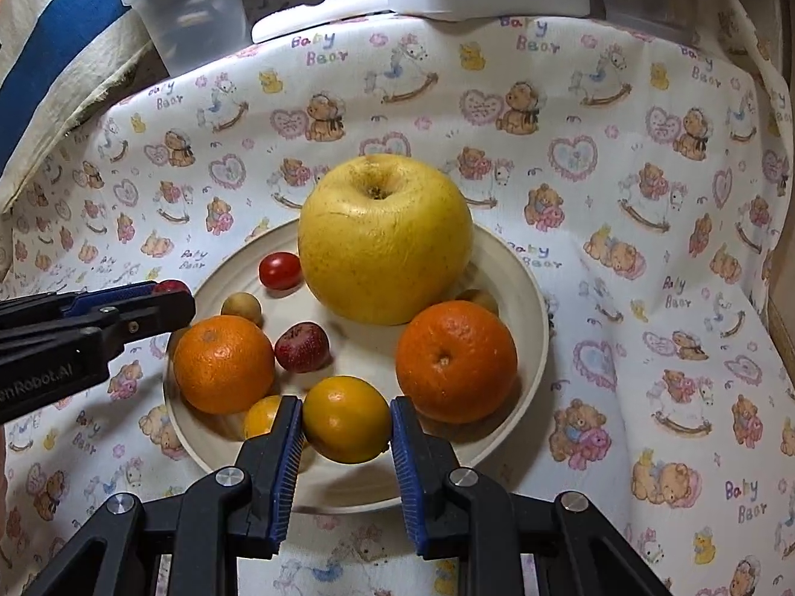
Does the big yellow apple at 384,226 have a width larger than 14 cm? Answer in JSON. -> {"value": false}
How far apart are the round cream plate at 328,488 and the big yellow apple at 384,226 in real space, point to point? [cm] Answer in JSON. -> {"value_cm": 10.9}
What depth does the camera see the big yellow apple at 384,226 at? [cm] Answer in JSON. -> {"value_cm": 14.8}
